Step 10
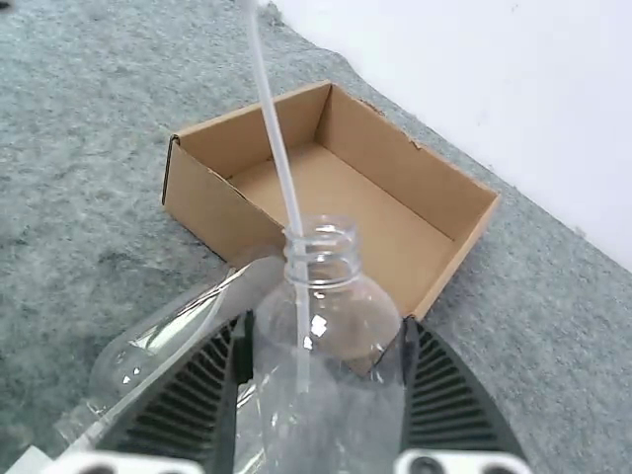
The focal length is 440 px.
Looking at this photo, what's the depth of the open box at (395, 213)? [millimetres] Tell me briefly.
The open box at (395, 213) sits 339 millimeters from the camera.
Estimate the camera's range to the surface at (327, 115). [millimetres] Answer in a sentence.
The surface at (327, 115) lies at roughly 351 millimeters from the camera.
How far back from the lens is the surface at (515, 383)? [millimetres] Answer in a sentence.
Looking through the camera, the surface at (515, 383) is about 265 millimeters away.
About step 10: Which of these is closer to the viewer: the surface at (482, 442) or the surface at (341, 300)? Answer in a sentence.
Comparing the surface at (482, 442) and the surface at (341, 300), the smaller distance from the camera belongs to the surface at (482, 442).
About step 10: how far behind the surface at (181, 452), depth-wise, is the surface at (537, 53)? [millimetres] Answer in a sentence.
Depth-wise, the surface at (537, 53) exceeds the surface at (181, 452) by 304 millimeters.
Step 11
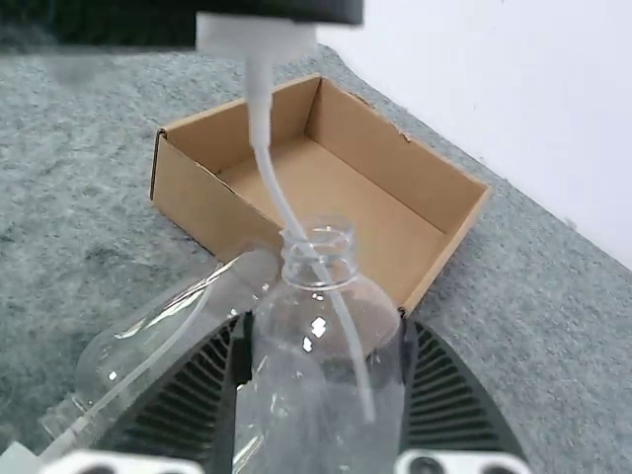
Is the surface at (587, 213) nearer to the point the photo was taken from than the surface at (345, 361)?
No
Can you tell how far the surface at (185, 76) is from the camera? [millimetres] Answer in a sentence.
The distance from the camera to the surface at (185, 76) is 362 millimeters.
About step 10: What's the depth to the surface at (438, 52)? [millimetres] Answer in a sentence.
The range from the camera to the surface at (438, 52) is 437 millimeters.
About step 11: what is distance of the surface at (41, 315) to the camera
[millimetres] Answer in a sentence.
The camera is separated from the surface at (41, 315) by 193 millimeters.
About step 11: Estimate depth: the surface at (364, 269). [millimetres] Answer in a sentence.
Along the camera's viewing axis, the surface at (364, 269) is 285 millimeters out.
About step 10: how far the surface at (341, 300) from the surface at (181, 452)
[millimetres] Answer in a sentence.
The distance from the surface at (341, 300) to the surface at (181, 452) is 51 millimeters.
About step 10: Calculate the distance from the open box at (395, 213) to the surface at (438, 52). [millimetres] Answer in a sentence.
The real-world distance between the open box at (395, 213) and the surface at (438, 52) is approximately 198 millimeters.
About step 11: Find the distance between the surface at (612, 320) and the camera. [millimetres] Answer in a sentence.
The surface at (612, 320) lies at roughly 343 millimeters from the camera.
